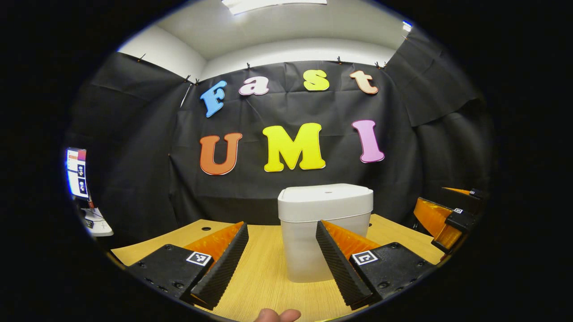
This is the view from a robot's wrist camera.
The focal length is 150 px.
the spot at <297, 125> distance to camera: 0.87 metres
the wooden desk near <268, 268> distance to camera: 0.33 metres
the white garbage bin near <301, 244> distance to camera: 0.24 metres
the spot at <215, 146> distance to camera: 0.89 metres
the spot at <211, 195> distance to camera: 0.80 metres
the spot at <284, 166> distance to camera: 0.84 metres
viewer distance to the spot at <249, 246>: 0.48 metres
